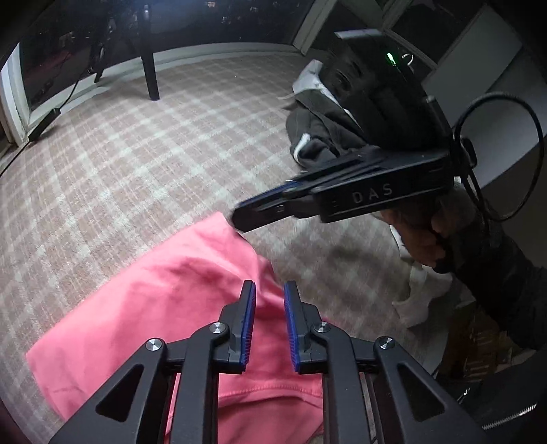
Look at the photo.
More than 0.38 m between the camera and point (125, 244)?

No

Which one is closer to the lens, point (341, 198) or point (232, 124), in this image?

Point (341, 198)

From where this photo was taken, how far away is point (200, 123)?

0.260 m

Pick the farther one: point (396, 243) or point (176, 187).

Point (396, 243)

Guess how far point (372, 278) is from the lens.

0.244 m

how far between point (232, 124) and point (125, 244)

0.219 m

